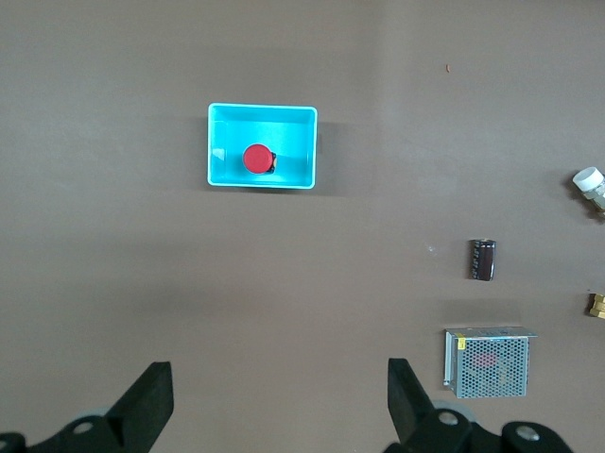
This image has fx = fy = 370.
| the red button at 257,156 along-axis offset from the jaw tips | 34 cm |
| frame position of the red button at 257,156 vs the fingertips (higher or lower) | higher |
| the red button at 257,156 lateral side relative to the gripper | left |
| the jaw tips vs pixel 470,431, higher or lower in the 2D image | higher |
